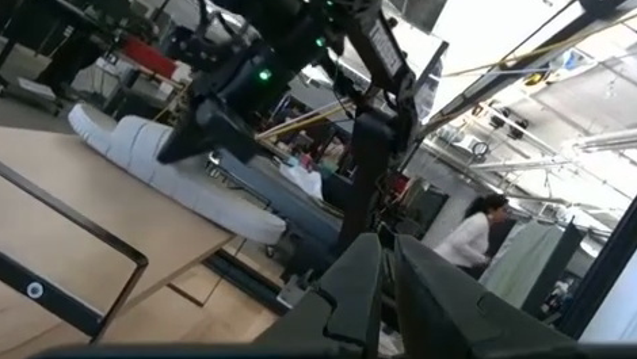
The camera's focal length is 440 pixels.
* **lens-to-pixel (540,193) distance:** 4355 mm.
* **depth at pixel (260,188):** 1088 mm.
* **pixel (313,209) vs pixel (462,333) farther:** Pixel (313,209).
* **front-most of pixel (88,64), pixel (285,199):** Pixel (285,199).
